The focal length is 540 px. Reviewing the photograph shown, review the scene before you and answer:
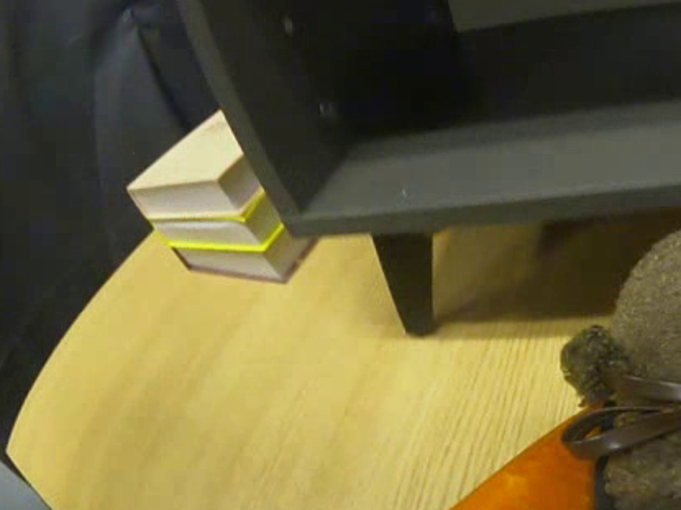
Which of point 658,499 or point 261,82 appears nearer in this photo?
point 658,499

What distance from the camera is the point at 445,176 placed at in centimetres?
23.3

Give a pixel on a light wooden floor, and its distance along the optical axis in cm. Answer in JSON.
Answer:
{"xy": [245, 399], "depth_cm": 36.7}

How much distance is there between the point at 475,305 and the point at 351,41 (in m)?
0.196

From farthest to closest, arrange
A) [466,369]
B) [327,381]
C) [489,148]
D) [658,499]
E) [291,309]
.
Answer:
1. [291,309]
2. [327,381]
3. [466,369]
4. [489,148]
5. [658,499]

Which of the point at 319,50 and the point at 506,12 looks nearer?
the point at 319,50

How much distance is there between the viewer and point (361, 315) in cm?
37.5

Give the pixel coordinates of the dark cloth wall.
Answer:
[0, 69]

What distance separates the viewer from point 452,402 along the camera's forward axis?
0.276m

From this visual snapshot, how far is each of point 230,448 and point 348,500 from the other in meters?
0.108

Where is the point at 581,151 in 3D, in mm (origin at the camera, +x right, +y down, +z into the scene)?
(98, -49, 201)

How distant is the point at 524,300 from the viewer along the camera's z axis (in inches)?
12.11

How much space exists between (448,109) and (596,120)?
9.6cm

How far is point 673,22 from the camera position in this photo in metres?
0.272

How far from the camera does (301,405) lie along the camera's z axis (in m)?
0.335

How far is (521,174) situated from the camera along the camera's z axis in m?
0.208

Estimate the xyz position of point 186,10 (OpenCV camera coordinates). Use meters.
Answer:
(-0.081, -0.110, 0.210)

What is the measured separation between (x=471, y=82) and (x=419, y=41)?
0.080m

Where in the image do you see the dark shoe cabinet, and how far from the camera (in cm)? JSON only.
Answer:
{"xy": [642, 153], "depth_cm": 18.1}

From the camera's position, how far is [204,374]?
0.416 meters
